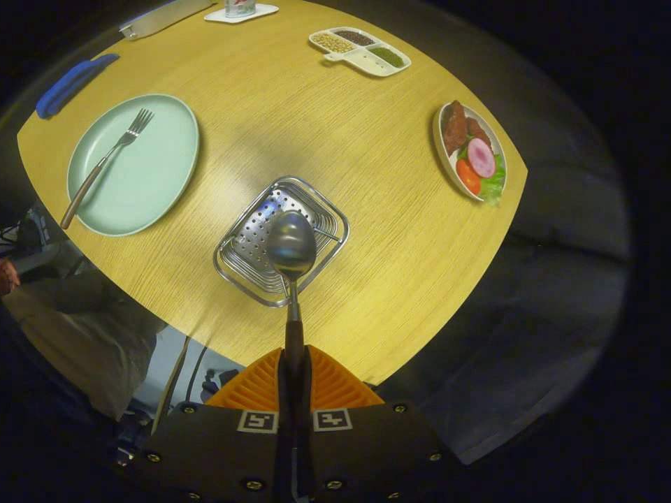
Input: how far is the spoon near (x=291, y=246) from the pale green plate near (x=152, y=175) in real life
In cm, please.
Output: 21.9 cm.
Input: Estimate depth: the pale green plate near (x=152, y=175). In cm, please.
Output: 20.2 cm.
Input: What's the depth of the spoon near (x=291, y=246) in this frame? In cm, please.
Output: 17.4 cm.
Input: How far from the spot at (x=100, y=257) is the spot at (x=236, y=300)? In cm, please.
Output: 22.3 cm.
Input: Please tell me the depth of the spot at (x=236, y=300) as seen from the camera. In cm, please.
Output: 27.0 cm.
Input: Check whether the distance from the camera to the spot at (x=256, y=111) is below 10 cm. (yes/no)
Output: No.
